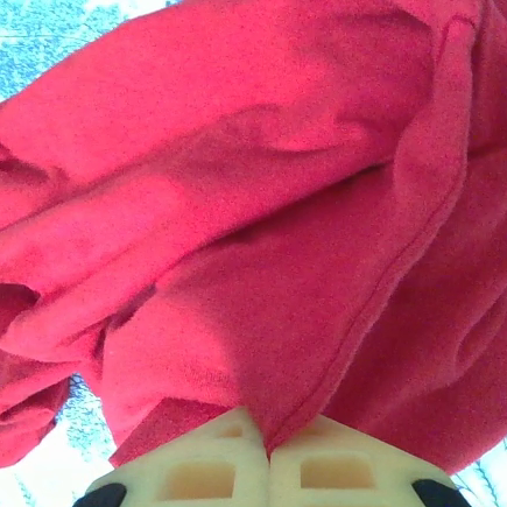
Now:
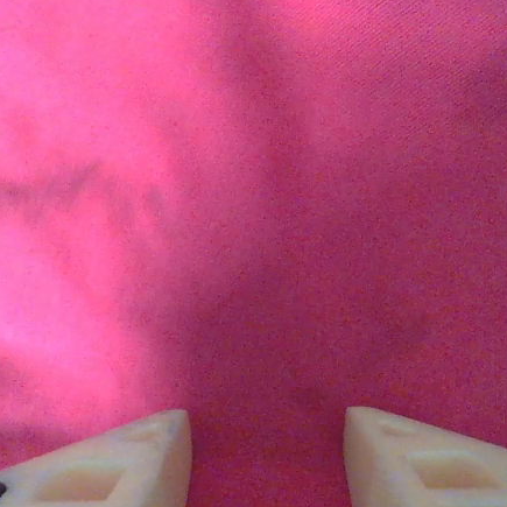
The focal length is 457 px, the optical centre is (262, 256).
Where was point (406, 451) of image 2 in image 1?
on the gripper
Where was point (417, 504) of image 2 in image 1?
on the gripper
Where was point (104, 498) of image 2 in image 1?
on the gripper
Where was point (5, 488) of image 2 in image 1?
on the gripper
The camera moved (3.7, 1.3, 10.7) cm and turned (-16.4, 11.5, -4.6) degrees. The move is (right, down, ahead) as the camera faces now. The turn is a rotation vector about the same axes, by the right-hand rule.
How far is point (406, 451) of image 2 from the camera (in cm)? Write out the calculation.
In image 1: it moves with the camera, so can't triangulate
Depth by eye: about 7.1 cm
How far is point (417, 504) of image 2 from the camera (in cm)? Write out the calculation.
In image 1: it moves with the camera, so can't triangulate
Depth by eye: about 5.8 cm
